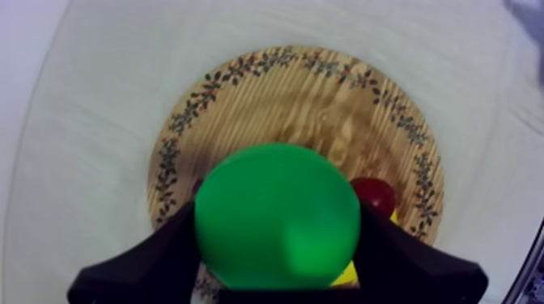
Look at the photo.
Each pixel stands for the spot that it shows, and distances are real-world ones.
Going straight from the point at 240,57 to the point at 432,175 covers 24.8 cm.
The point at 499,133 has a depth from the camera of 31.2 cm.
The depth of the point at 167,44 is 33.9 cm.
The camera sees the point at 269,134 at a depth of 33.2 cm.
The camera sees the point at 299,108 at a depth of 32.9 cm.
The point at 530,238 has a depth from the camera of 30.7 cm.
